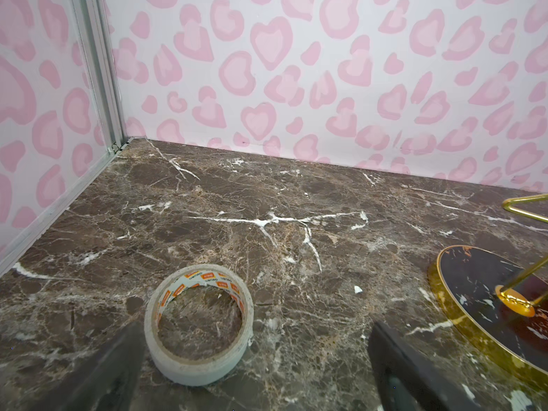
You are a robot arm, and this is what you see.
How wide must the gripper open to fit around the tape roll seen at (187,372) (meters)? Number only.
0.088
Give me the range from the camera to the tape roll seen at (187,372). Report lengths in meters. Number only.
0.172
